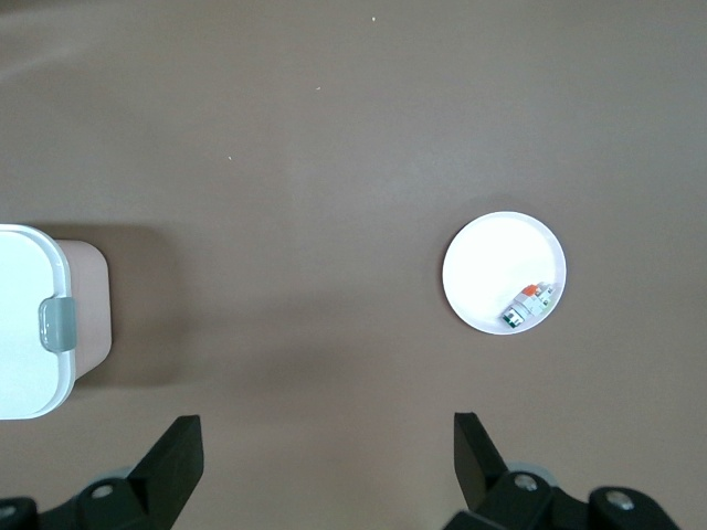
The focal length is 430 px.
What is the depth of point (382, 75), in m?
0.63
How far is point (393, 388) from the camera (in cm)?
66.9
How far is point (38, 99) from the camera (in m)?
0.64
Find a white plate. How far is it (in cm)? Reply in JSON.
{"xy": [504, 253], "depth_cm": 64.4}
